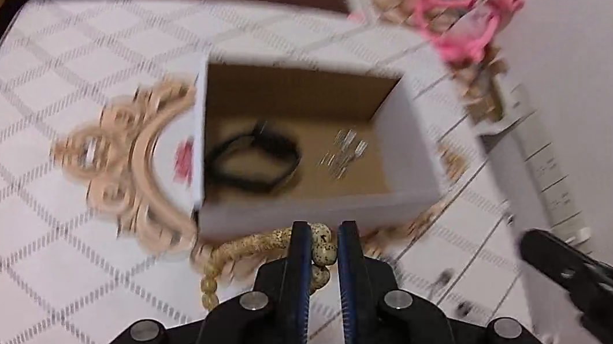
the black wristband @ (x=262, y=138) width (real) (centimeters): 7
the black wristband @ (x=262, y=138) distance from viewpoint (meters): 0.29
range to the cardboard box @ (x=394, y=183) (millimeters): 326
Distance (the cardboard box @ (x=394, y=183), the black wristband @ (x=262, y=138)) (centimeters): 13
